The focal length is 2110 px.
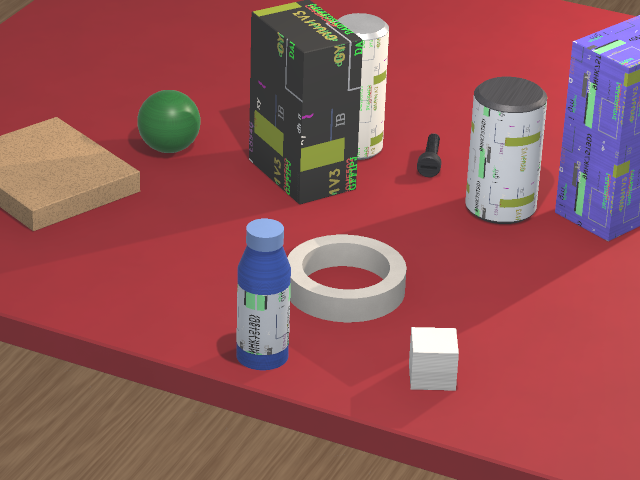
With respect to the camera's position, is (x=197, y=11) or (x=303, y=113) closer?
(x=303, y=113)

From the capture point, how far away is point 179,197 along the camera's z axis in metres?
1.96

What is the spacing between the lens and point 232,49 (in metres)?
2.23

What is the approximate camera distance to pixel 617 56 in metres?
1.84

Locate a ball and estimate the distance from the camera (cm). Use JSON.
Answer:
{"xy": [168, 121], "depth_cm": 199.2}

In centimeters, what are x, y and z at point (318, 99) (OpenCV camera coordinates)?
(-0.1, -12.7, 190.7)

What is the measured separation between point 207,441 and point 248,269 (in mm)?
1495

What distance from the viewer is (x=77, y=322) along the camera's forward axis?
1775mm

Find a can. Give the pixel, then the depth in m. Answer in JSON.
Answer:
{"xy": [505, 149], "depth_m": 1.892}

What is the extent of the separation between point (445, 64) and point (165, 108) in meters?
0.36

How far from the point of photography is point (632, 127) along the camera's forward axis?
186.5 centimetres

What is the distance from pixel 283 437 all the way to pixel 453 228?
4.211ft

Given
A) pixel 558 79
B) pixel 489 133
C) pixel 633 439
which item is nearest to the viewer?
pixel 633 439

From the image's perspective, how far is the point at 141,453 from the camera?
311.6 centimetres

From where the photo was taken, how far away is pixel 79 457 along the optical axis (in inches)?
122.15

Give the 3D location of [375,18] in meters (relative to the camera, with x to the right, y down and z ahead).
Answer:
(0.052, -0.209, 1.991)

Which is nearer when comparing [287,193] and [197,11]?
[287,193]

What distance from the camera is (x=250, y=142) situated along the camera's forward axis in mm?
2011

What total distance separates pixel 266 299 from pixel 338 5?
715 millimetres
